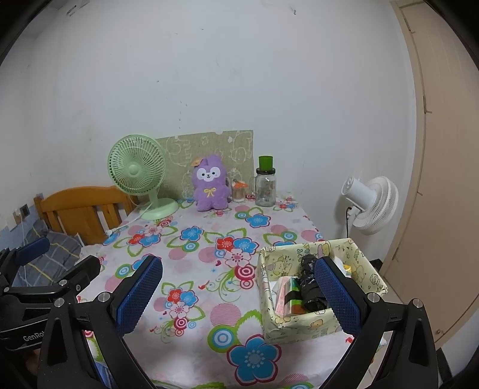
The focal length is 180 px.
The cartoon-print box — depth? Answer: 0.338 meters
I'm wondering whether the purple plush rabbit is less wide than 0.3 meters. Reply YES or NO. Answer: YES
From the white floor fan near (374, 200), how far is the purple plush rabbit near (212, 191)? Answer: 0.710 meters
